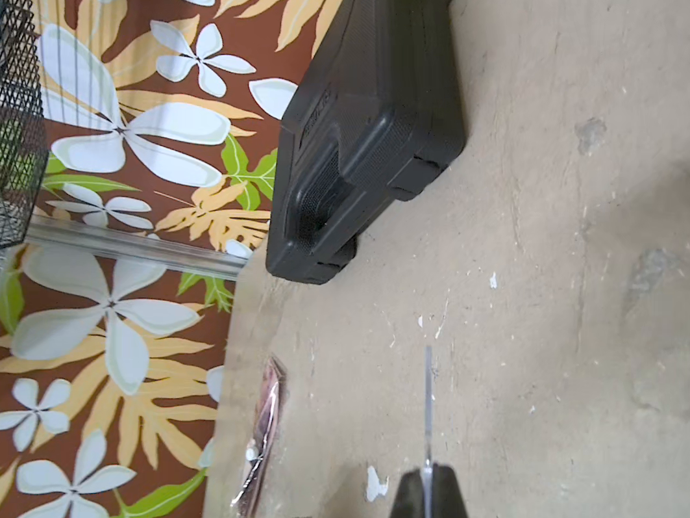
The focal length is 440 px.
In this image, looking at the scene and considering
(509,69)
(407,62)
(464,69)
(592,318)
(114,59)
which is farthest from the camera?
(114,59)

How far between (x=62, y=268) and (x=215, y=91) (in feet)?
1.62

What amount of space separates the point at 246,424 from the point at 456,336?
459mm

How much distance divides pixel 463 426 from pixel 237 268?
746 mm

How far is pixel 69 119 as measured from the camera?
590 millimetres

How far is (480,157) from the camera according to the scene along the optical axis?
26.2cm

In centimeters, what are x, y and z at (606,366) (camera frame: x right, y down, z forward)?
(10.6, 4.1, 16.2)

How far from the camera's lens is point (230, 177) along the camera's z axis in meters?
0.68

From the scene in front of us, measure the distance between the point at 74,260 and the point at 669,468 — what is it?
0.92 meters

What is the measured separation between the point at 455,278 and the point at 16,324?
0.78 meters

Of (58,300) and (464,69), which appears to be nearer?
(464,69)

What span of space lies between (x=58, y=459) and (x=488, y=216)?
2.577ft

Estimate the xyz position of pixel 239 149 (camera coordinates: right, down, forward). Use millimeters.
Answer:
(-135, -138, 619)

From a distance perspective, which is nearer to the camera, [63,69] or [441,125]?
[441,125]

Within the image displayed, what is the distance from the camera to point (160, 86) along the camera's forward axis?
52.4 centimetres

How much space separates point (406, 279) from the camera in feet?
1.04

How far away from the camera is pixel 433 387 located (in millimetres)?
263

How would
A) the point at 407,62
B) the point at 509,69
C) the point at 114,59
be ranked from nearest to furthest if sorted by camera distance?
the point at 509,69 < the point at 407,62 < the point at 114,59

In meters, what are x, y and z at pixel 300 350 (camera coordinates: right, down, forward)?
(-0.042, 0.092, 0.491)

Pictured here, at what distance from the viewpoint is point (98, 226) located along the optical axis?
33.41 inches

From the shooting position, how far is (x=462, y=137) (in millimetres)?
274

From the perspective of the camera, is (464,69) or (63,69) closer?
(464,69)

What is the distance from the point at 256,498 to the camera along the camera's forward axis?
1.732 ft
